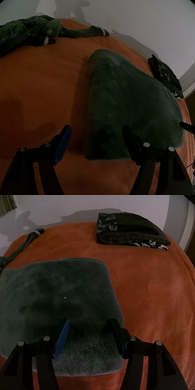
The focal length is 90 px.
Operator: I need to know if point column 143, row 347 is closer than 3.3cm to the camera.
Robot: no
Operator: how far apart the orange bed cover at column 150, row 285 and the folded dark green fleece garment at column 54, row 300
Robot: 23.7cm
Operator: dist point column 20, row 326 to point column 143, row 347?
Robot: 17.7cm
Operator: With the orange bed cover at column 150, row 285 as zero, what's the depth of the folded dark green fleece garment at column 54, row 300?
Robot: -9.6cm
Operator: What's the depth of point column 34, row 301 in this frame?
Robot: 13.0cm
